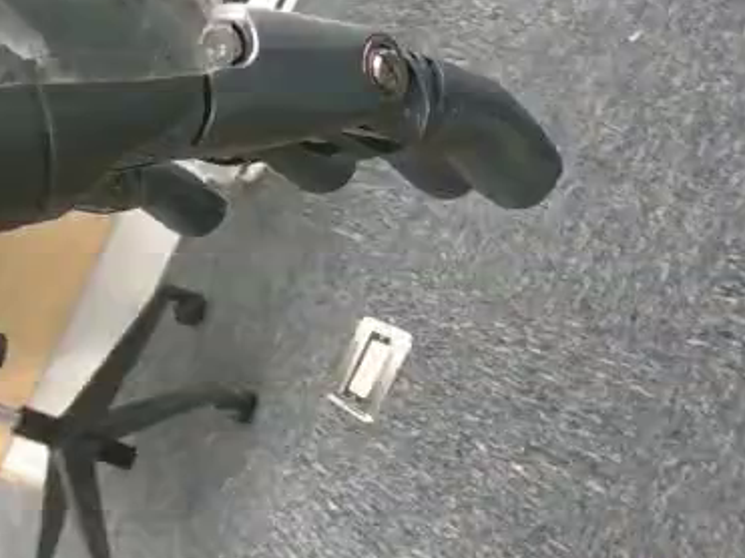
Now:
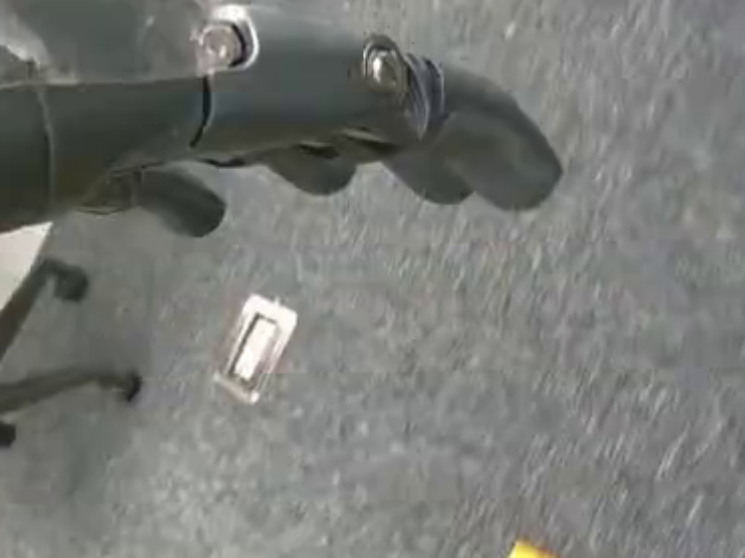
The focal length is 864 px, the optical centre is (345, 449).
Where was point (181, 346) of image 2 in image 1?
[296, 367]
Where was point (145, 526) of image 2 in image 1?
[260, 547]
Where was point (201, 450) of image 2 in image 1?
[316, 470]
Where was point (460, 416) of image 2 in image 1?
[584, 434]
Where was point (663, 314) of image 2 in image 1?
out of view
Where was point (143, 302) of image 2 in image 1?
[259, 324]
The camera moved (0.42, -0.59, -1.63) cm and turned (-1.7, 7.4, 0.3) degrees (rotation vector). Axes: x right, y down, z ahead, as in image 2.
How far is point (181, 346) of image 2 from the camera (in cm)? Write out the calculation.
Same point in image 1: (296, 367)
Lens distortion: small
Corrected for the turn = (296, 367) rotated by (1.7, -7.4, -0.3) degrees = (182, 340)
Shift in y = 340 - 346 = -6 px, too small to triangulate
Estimated depth ≈ 121.0 cm
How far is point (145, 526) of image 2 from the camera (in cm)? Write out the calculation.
Same point in image 1: (260, 547)
Lens distortion: small
Corrected for the turn = (260, 547) rotated by (1.7, -7.4, -0.3) degrees = (146, 524)
Shift in y = 524 - 526 = -2 px, too small to triangulate
Estimated depth ≈ 115.9 cm
